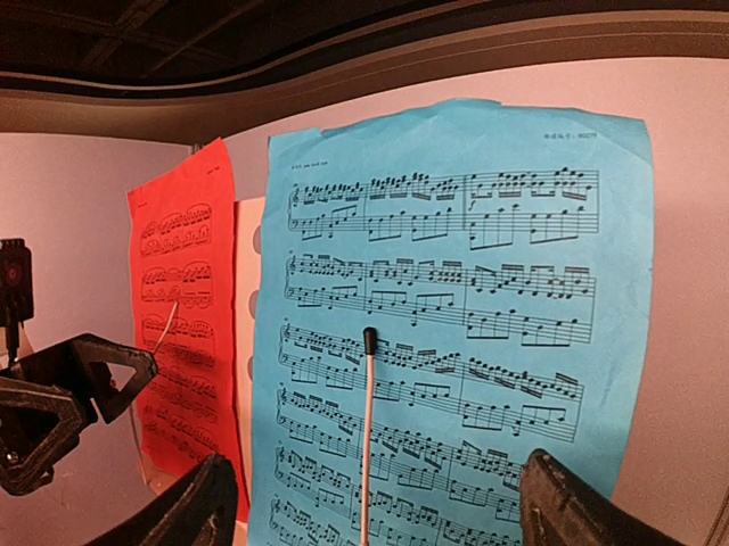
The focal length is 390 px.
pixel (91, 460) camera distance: 0.641 metres.
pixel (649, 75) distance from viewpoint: 0.139 metres.
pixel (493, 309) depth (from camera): 0.156 metres.
